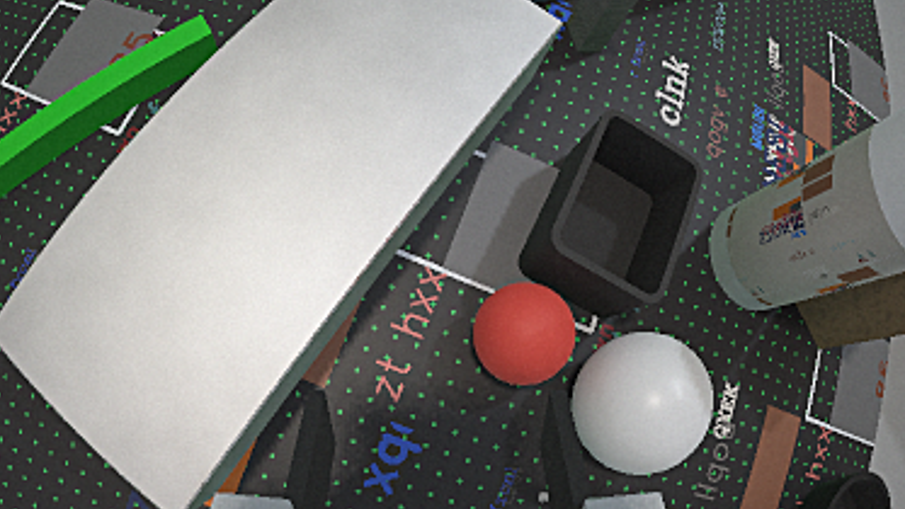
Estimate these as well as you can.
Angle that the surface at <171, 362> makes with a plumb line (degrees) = 90°
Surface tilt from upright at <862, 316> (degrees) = 0°
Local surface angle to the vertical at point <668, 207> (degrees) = 0°
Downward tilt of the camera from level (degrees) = 73°
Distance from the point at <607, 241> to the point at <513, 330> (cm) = 8.0 centimeters
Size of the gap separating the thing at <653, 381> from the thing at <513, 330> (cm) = 0.7 centimeters
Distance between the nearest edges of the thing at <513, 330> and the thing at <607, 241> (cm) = 0.7 centimeters
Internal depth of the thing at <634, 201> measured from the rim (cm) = 3.9 centimeters
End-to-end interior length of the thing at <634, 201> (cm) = 6.4 centimeters
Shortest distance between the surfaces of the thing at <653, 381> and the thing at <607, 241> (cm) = 1.0 centimeters
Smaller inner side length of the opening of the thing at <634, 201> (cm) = 4.5 centimeters
